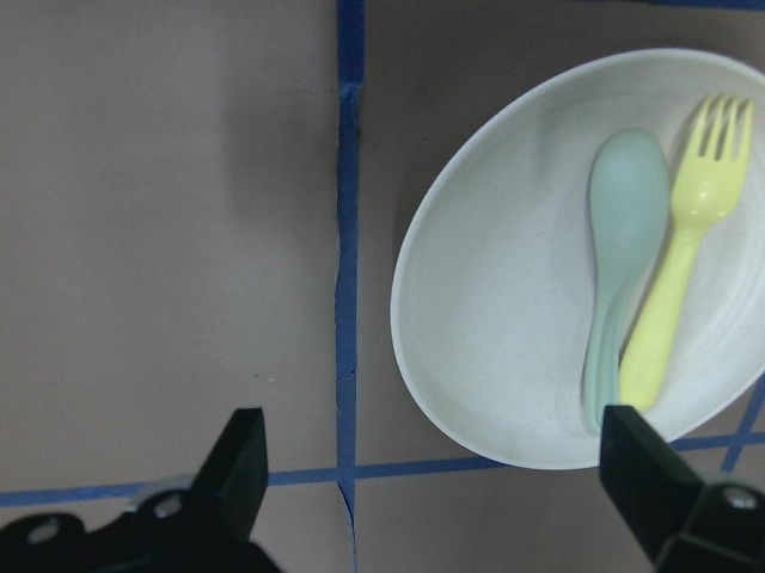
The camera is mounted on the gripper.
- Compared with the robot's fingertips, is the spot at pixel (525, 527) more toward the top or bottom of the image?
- bottom
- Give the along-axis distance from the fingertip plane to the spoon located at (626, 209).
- approximately 10cm
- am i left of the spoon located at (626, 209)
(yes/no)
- yes
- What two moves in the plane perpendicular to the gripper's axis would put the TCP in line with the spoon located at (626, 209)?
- right 9cm, then up 5cm
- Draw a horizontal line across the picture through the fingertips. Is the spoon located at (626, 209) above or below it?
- above
